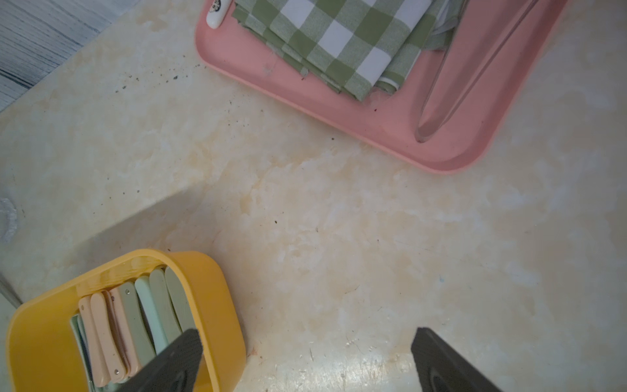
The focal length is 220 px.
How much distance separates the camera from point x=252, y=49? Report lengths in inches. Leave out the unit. 9.2
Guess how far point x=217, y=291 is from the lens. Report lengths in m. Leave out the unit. 0.216
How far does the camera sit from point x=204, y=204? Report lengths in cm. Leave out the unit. 25.3
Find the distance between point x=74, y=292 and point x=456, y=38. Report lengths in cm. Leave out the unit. 44.8
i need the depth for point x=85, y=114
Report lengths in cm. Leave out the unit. 31.0
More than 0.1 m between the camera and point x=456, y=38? Yes
